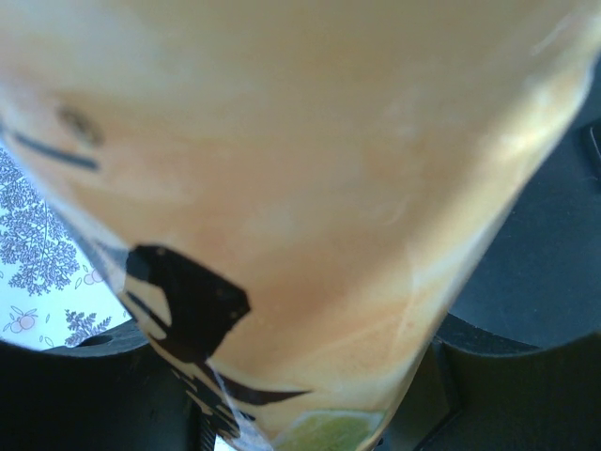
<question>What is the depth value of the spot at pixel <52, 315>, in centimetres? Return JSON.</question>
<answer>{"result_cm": 28.2}</answer>
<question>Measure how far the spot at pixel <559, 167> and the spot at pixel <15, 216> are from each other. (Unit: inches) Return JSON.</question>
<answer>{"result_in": 20.7}</answer>
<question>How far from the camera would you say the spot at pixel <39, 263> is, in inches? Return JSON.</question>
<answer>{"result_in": 11.1}</answer>
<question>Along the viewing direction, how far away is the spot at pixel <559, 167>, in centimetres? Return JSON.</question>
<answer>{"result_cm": 40.3}</answer>
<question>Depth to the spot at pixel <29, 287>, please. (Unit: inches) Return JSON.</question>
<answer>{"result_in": 11.0}</answer>
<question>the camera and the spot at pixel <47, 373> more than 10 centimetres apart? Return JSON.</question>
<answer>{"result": false}</answer>
